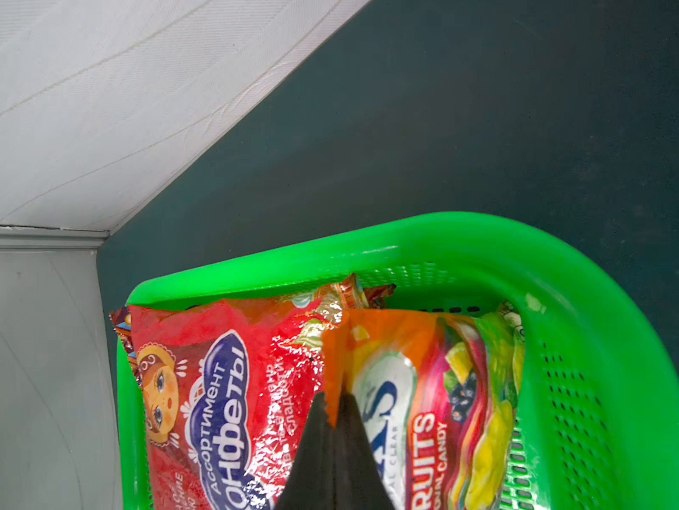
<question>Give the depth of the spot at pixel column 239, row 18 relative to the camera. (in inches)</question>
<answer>The camera is 9.9 in from the spot at pixel column 239, row 18.</answer>
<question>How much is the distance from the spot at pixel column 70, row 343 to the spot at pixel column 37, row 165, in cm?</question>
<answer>It comes to 30.2 cm.</answer>
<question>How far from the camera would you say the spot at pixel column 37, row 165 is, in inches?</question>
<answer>Roughly 13.0 in from the viewpoint.</answer>
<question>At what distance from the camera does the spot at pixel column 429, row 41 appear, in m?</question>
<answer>0.225 m or so.</answer>
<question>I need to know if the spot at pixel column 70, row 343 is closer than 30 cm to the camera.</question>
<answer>no</answer>
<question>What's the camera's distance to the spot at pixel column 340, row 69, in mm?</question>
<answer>The depth is 265 mm.</answer>
